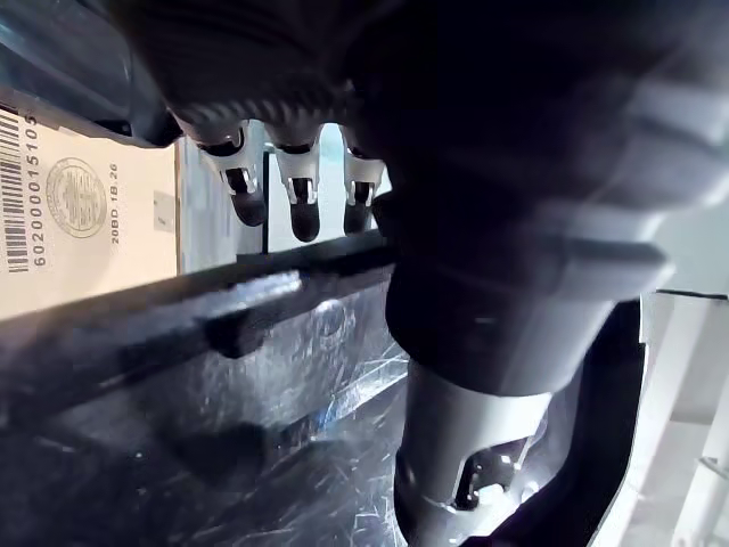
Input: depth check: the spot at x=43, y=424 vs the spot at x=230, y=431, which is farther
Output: The spot at x=230, y=431
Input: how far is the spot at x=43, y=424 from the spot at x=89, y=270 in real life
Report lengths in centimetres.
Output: 24.8 centimeters
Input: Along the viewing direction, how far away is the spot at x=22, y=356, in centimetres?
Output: 8.7 centimeters
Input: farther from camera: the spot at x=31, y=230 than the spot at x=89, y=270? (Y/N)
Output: N
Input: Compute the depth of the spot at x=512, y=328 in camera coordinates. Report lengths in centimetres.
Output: 6.8 centimeters
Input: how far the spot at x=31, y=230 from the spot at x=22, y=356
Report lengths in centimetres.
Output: 22.1 centimeters
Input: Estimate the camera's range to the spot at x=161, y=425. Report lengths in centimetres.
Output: 12.5 centimeters
